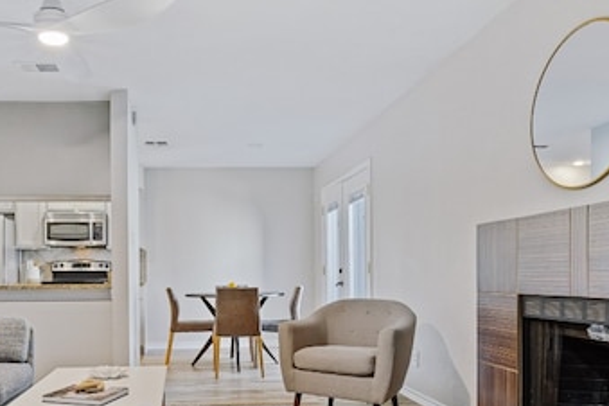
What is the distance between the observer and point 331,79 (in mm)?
4567

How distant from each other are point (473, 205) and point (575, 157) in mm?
977

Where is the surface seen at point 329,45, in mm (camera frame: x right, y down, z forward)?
(134, -997, 3899)

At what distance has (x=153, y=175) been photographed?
7.69 meters

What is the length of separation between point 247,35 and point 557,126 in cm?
180

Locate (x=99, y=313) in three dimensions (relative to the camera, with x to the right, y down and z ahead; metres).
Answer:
(-1.69, 0.90, 4.44)

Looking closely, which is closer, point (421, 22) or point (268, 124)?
point (421, 22)

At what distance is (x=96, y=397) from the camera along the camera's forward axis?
206 centimetres

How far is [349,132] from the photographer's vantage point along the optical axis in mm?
6243

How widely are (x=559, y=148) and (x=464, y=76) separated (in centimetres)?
119

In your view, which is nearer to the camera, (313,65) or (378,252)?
(313,65)

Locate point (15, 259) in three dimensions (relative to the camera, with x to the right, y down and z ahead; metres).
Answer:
(-2.56, 0.49, 4.71)

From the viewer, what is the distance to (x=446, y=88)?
4.27 metres

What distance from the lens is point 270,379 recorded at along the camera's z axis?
514 centimetres

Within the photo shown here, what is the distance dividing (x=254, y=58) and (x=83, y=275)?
243 cm

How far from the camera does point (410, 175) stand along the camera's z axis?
190 inches

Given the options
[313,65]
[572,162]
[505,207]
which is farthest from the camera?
[313,65]

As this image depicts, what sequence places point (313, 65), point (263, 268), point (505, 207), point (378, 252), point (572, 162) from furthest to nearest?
point (263, 268), point (378, 252), point (313, 65), point (505, 207), point (572, 162)

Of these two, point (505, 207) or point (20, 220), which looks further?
point (20, 220)

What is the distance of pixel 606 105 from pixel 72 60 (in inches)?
110

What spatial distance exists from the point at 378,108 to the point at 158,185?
3499 millimetres

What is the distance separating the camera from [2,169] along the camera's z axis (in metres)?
4.64

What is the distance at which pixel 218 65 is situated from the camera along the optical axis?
4.11 meters
